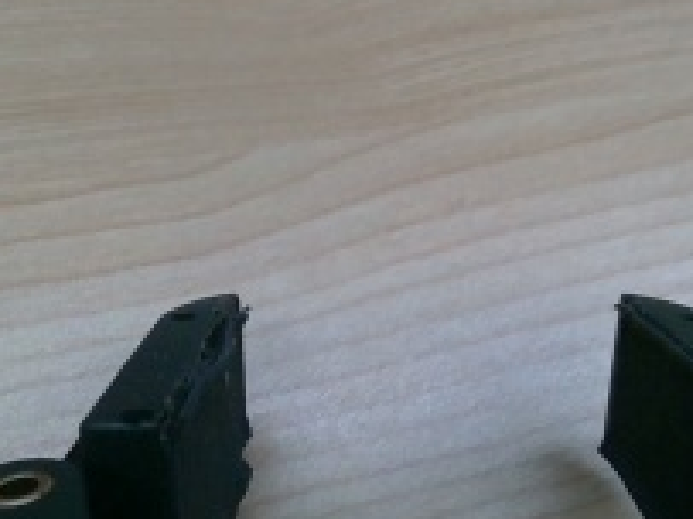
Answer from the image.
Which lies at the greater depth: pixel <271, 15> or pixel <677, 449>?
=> pixel <271, 15>
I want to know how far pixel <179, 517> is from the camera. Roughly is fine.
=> 67 mm
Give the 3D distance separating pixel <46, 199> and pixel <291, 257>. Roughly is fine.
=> 47 mm
